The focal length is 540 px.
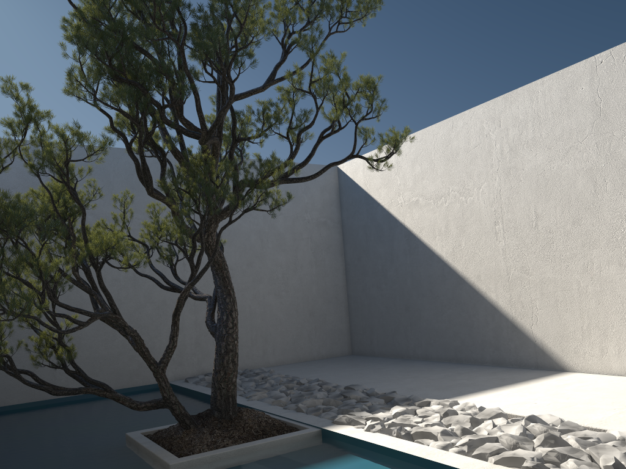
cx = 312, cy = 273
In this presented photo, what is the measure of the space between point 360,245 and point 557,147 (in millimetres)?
3097

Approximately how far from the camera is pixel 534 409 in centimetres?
360

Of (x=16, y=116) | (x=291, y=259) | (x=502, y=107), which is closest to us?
(x=16, y=116)

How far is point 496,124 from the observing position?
5533mm

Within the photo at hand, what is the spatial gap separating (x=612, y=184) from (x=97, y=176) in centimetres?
521

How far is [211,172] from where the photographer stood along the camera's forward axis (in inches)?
135

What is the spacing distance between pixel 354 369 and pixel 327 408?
2138 millimetres

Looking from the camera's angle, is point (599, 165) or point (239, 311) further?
point (239, 311)

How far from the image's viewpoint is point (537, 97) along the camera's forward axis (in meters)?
5.13

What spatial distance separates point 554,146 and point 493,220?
94cm

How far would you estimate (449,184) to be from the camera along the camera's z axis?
6104 millimetres

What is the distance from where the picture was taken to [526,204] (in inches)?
208

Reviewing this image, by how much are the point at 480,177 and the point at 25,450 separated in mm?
4808

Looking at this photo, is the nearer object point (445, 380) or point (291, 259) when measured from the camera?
point (445, 380)

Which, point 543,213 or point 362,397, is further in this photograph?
point 543,213

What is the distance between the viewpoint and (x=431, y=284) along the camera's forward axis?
639 centimetres

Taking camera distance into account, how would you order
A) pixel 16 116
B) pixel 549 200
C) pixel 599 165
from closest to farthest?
1. pixel 16 116
2. pixel 599 165
3. pixel 549 200

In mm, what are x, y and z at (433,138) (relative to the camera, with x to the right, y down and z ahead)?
(1401, -1565, 6275)

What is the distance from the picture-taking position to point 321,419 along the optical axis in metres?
3.79

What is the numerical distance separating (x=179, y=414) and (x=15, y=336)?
3076mm

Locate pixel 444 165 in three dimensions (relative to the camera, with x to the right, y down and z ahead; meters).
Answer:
(1.50, -1.23, 6.15)

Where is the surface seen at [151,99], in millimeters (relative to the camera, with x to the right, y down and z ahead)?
(-817, -883, 2744)

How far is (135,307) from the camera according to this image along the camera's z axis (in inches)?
244
